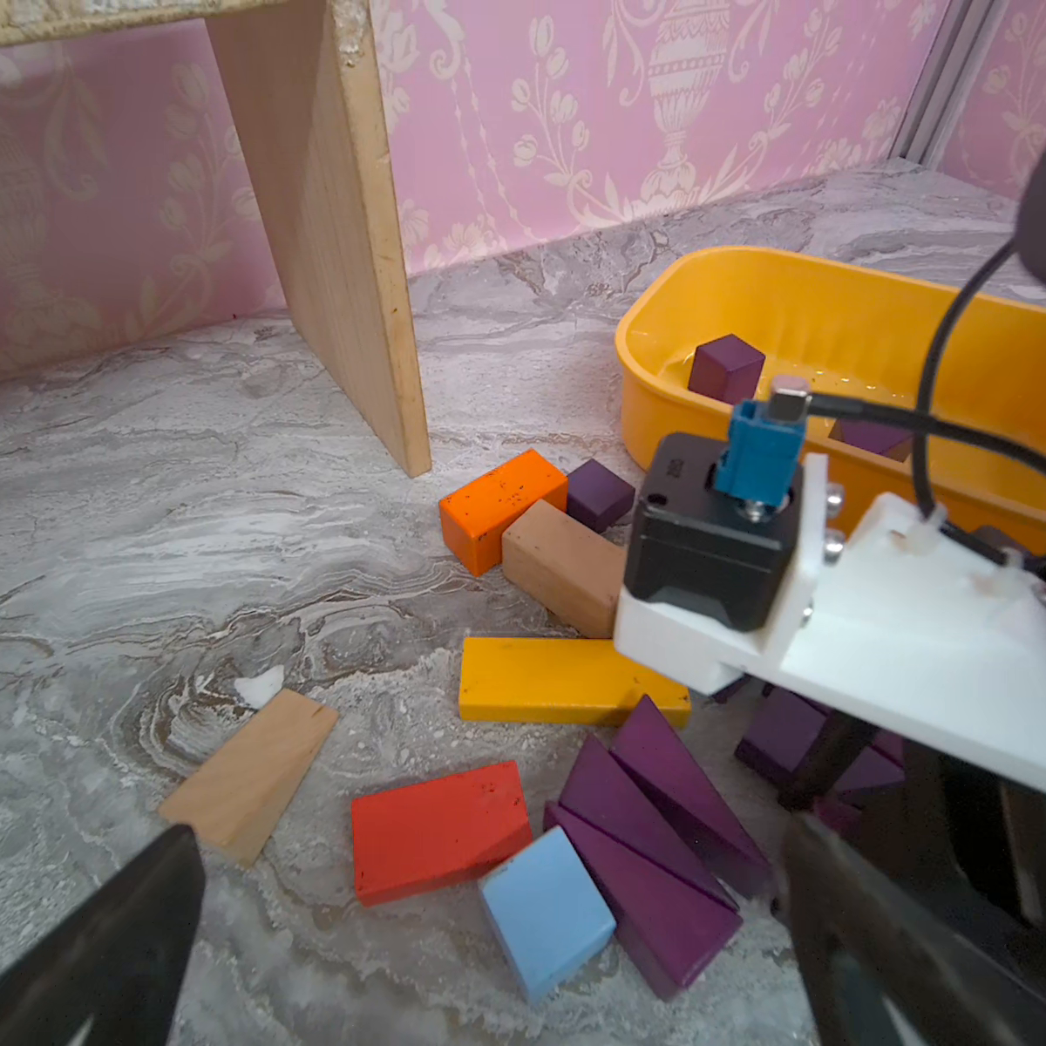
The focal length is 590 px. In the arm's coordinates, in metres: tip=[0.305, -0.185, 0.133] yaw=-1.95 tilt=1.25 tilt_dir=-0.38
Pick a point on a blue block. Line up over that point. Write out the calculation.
Blue block: at (541, 899)
Going straight down, the gripper lands at: (496, 985)
Offset right in the image ≈ 0.013 m
Offset up in the image ≈ 0.015 m
Image right, in the arm's axes = (cos(yaw), sin(yaw)) = (cos(-1.95), sin(-1.95)) = (-0.370, -0.929)
Image up, in the arm's axes = (-sin(yaw), cos(yaw)) = (0.929, -0.370)
Move = offset right · image right + offset up · image up = 0.013 · (-0.370, -0.929) + 0.015 · (0.929, -0.370) = (0.009, -0.018) m
New position = tip + move = (0.305, -0.185) + (0.009, -0.018) = (0.314, -0.203) m
Distance to move = √(0.009² + (-0.018)²) = 0.02012 m
Lined up to begin with (within 0.02 m)? 0.02012 ≥ 0.02, so no
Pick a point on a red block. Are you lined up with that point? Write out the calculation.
Red block: at (443, 830)
Going straight down, the gripper lands at: (496, 985)
Offset right in the image ≈ -0.017 m
Offset up in the image ≈ 0.038 m
Image right, in the arm's axes = (cos(yaw), sin(yaw)) = (cos(-1.95), sin(-1.95)) = (-0.370, -0.929)
Image up, in the arm's axes = (-sin(yaw), cos(yaw)) = (0.929, -0.370)
Move = offset right · image right + offset up · image up = -0.017 · (-0.370, -0.929) + 0.038 · (0.929, -0.370) = (0.042, 0.002) m
New position = tip + move = (0.305, -0.185) + (0.042, 0.002) = (0.347, -0.183) m
Distance to move = √(0.042² + 0.002²) = 0.042 m
Lined up (within 0.02 m)? 0.042 ≥ 0.02, so no
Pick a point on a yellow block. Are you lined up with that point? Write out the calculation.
Yellow block: at (530, 681)
Going straight down, the gripper lands at: (496, 985)
Offset right in the image ≈ 0.015 m
Offset up in the image ≈ 0.090 m
Image right, in the arm's axes = (cos(yaw), sin(yaw)) = (cos(-1.95), sin(-1.95)) = (-0.370, -0.929)
Image up, in the arm's axes = (-sin(yaw), cos(yaw)) = (0.929, -0.370)
Move = offset right · image right + offset up · image up = 0.015 · (-0.370, -0.929) + 0.090 · (0.929, -0.370) = (0.078, -0.047) m
New position = tip + move = (0.305, -0.185) + (0.078, -0.047) = (0.383, -0.232) m
Distance to move = √(0.078² + (-0.047)²) = 0.091 m
Lined up (within 0.02 m)? 0.091 ≥ 0.02, so no
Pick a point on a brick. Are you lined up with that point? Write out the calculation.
Brick: at (484, 506)
Going straight down, the gripper lands at: (496, 985)
Offset right in the image ≈ -0.004 m
Offset up in the image ≈ 0.167 m
Image right, in the arm's axes = (cos(yaw), sin(yaw)) = (cos(-1.95), sin(-1.95)) = (-0.370, -0.929)
Image up, in the arm's axes = (-sin(yaw), cos(yaw)) = (0.929, -0.370)
Move = offset right · image right + offset up · image up = -0.004 · (-0.370, -0.929) + 0.167 · (0.929, -0.370) = (0.157, -0.058) m
New position = tip + move = (0.305, -0.185) + (0.157, -0.058) = (0.462, -0.243) m
Distance to move = √(0.157² + (-0.058)²) = 0.167 m
Lined up (within 0.02 m)? 0.167 ≥ 0.02, so no
